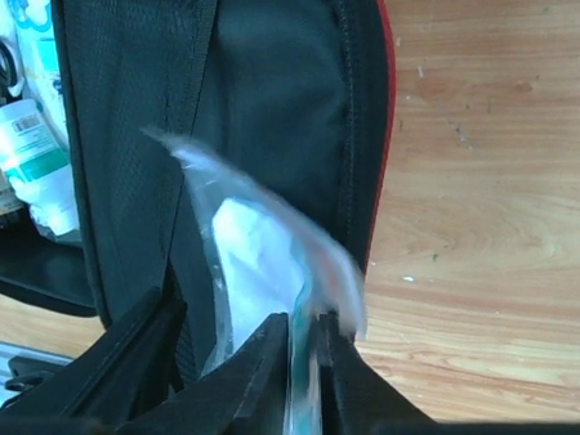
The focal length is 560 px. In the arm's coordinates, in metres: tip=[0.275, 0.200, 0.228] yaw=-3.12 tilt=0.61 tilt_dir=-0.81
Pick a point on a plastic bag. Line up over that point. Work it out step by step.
Plastic bag: pixel (282, 267)
Going straight down, the gripper lands at: (468, 152)
Error right in the picture ≈ -0.011 m
Error up in the picture ≈ 0.012 m (as if seen from straight overhead; perspective puts the point's pixel below the landing spot)
Picture right, in the arm's axes = (cos(yaw), sin(yaw)) = (cos(-3.12), sin(-3.12)) = (-1.000, -0.022)
Picture up, in the arm's axes = (-sin(yaw), cos(yaw)) = (0.022, -1.000)
Move = error right · picture right + error up · picture up = -0.011 · (-1.000, -0.022) + 0.012 · (0.022, -1.000) = (0.011, -0.012) m
New position = tip + move = (0.275, 0.200) + (0.011, -0.012) = (0.286, 0.188) m
Distance to move = √(0.011² + (-0.012)²) = 0.016 m
Already lined up (within 0.02 m)? 0.016 < 0.02, so yes
